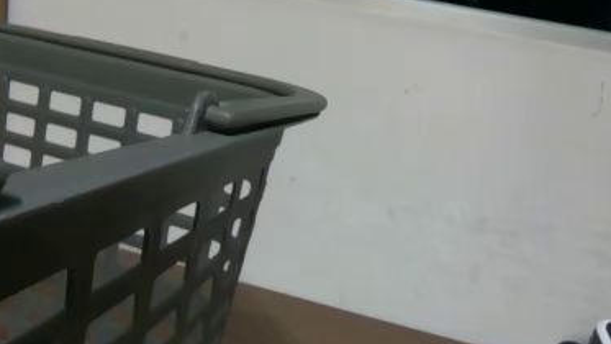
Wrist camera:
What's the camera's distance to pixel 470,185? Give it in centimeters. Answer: Roughly 59.7 centimeters.
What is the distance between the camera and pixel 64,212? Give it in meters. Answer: Close to 0.097 meters.
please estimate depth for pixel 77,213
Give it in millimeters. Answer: Approximately 101 millimeters.
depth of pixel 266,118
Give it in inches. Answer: Roughly 7.6 inches.
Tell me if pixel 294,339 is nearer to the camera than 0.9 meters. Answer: Yep.
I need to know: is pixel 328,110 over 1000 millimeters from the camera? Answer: Nope.
